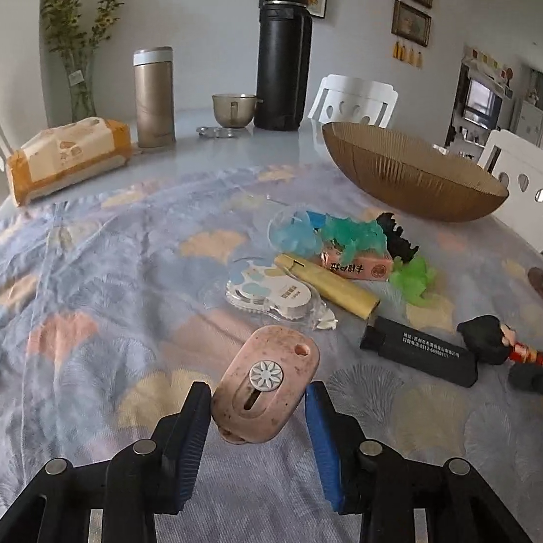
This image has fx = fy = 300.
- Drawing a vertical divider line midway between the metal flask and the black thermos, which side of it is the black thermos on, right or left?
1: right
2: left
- 1
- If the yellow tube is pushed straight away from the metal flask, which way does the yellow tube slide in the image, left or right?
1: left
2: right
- 2
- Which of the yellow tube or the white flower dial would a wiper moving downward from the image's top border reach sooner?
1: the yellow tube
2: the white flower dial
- 1
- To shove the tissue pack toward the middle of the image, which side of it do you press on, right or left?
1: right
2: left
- 2
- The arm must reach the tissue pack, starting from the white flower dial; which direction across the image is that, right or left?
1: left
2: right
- 1
